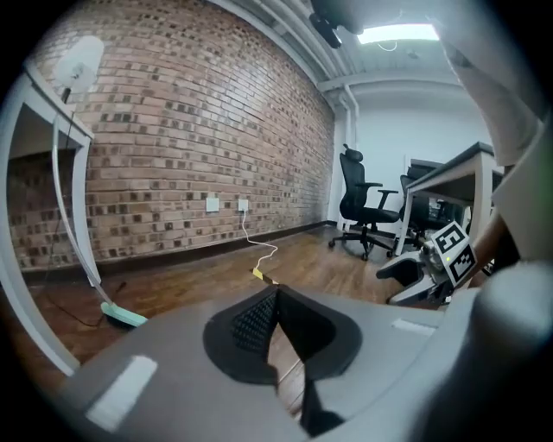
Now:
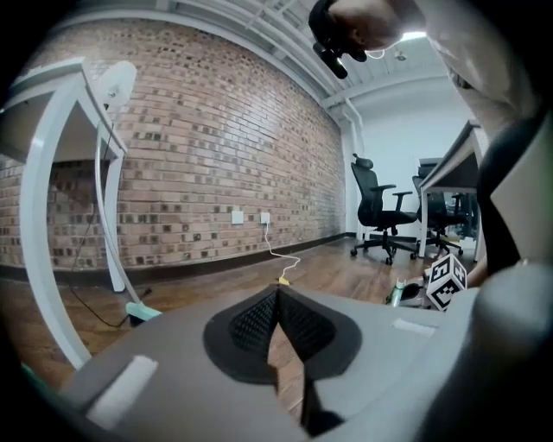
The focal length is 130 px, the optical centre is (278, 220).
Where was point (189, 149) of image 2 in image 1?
[161, 130]
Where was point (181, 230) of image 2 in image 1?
[151, 220]
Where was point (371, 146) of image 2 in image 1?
[364, 137]
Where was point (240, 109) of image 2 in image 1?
[224, 84]
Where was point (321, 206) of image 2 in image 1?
[304, 194]
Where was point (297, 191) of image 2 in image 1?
[280, 177]
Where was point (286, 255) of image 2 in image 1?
[264, 243]
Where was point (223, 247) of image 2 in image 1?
[197, 235]
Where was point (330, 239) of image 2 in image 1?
[310, 227]
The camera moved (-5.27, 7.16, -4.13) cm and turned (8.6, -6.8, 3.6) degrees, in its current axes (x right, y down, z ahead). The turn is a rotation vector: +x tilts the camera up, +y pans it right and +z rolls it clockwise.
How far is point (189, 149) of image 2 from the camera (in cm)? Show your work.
In image 1: (161, 130)
Lens distortion: too large to triangulate
Estimated depth ~ 69.6 cm
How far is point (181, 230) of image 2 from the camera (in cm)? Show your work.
In image 1: (151, 220)
Lens distortion: too large to triangulate
Estimated depth ~ 69.6 cm
